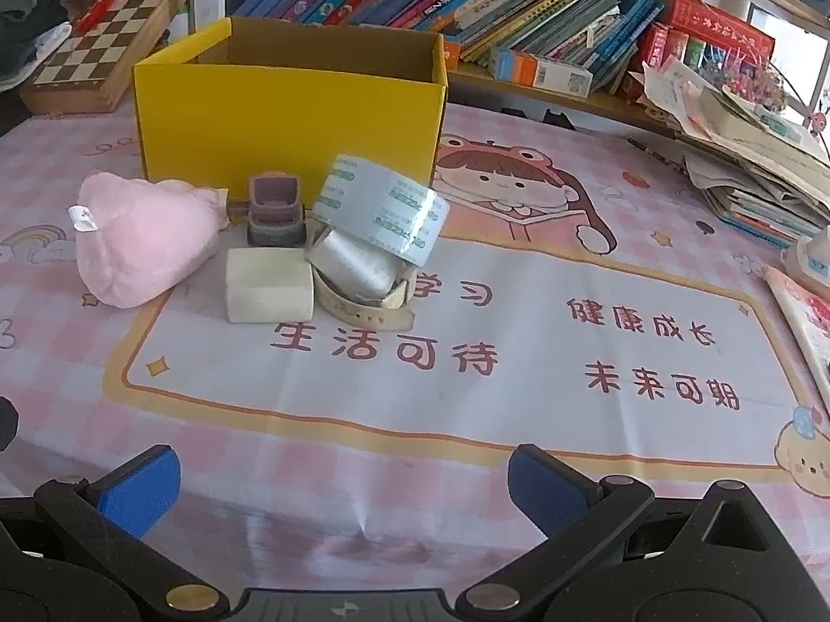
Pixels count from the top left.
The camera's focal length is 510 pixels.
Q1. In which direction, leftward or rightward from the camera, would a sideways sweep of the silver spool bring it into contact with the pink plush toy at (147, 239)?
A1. leftward

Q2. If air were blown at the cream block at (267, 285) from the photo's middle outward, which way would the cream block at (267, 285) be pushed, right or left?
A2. left

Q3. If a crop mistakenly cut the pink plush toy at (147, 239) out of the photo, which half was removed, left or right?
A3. left

